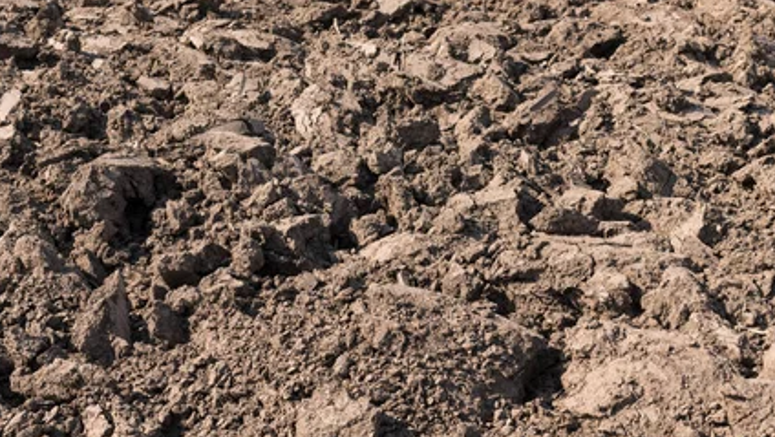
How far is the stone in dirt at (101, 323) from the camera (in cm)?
314.3
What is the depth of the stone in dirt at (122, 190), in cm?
359.0
